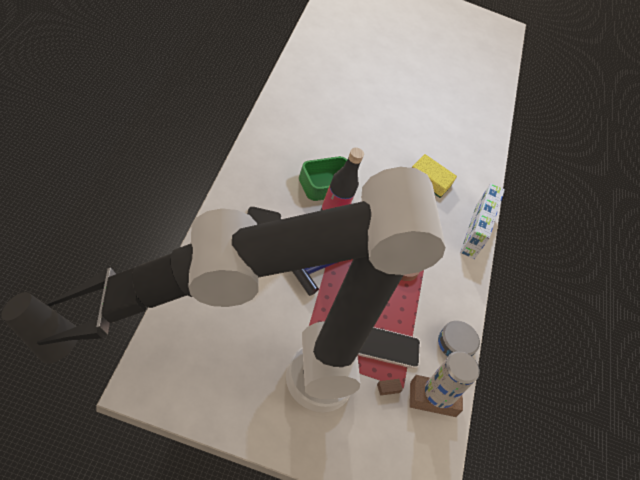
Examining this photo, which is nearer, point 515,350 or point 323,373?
point 323,373

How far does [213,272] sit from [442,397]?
0.577 metres

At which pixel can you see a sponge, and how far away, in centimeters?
(436, 174), 176.0 centimeters

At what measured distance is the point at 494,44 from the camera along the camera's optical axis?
2.235m

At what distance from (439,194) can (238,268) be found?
2.888 feet

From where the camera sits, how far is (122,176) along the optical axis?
2.418 m

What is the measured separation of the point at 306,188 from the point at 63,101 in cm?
133.9

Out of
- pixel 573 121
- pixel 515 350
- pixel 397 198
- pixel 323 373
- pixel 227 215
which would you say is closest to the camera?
pixel 397 198

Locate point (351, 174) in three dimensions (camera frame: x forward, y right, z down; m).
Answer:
(1.489, 0.067, -0.140)

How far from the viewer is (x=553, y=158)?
9.947 feet

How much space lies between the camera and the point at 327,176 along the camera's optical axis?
1714 mm

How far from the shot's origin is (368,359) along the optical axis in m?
1.439

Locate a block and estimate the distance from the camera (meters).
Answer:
[389,387], 1.395 meters

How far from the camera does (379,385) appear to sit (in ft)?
4.582

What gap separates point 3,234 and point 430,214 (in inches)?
66.28

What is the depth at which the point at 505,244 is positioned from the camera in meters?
2.659

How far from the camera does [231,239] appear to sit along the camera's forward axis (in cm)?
102.5

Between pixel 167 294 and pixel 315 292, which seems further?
pixel 315 292

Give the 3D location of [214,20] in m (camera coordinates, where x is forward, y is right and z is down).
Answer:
(3.040, -0.461, -0.959)
